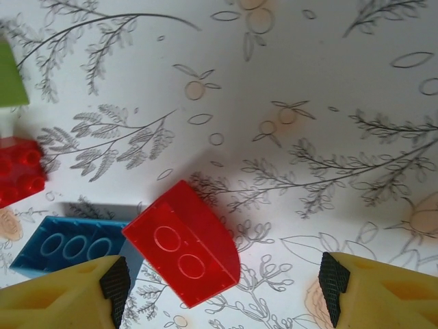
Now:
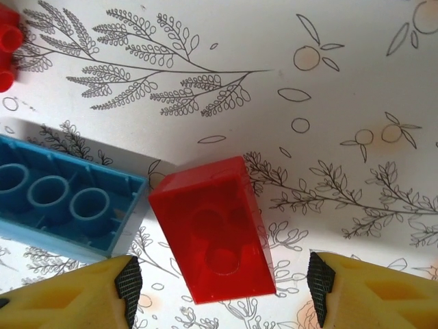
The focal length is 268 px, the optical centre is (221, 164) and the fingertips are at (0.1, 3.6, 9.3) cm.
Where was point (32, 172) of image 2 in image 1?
[66, 236]
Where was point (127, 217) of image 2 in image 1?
[122, 252]
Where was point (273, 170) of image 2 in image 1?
[216, 181]
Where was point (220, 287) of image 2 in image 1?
[199, 289]
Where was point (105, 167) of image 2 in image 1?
[106, 221]
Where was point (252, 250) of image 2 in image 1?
[206, 252]
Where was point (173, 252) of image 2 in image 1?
[156, 270]
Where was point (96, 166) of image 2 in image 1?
[102, 222]
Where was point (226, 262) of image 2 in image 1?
[195, 267]
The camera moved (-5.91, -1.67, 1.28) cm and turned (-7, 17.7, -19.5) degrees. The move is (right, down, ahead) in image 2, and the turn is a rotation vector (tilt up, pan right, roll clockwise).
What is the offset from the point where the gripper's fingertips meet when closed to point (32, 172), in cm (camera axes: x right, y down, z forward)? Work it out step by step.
In image 1: (66, 236)
Lens distortion: small
With the camera's turn undone = (66, 236) rotated by (7, -17.7, 19.5) degrees = (-84, 131)
Parallax in x = -84 - 32 = -116 px
Pixels from centre = -84 - 221 = -305 px
Depth = (focal length · move right - pixels from centre · move ahead) / parallax = (268 · (-5.91) - (-305) · 1.28) / (-116) = (-1583.88 - (-390.4)) / (-116) = -1193.48 / (-116) = 10.3 cm
Right of the camera = (x - centre x) · depth / focal length = (32 - 221) · 10.3 / 268 = -7.3 cm
Down from the camera = (y - centre y) · depth / focal length = (172 - 164) · 10.3 / 268 = 0.3 cm
Offset = (right, down, depth) - fingertips = (-7.3, 0.3, 10.3) - (0.1, 3.6, 9.3) = (-7.4, -3.3, 1.0) cm
Between the fingers? no
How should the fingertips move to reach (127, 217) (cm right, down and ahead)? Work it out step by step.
In image 1: (122, 252)
Lens distortion: small
With the camera's turn undone = (122, 252) rotated by (7, -17.7, 19.5) degrees = (-7, 172)
Parallax in x = -7 - 127 = -134 px
Pixels from centre = -7 - 221 = -228 px
Depth = (focal length · move right - pixels from centre · move ahead) / parallax = (268 · (-5.91) - (-228) · 1.28) / (-134) = (-1583.88 - (-291.84)) / (-134) = -1292.04 / (-134) = 9.6 cm
Right of the camera = (x - centre x) · depth / focal length = (127 - 221) · 9.6 / 268 = -3.4 cm
Down from the camera = (y - centre y) · depth / focal length = (217 - 164) · 9.6 / 268 = 1.9 cm
Offset = (right, down, depth) - fingertips = (-3.4, 1.9, 9.6) - (0.1, 3.6, 9.3) = (-3.5, -1.7, 0.3) cm
Between the fingers? maybe
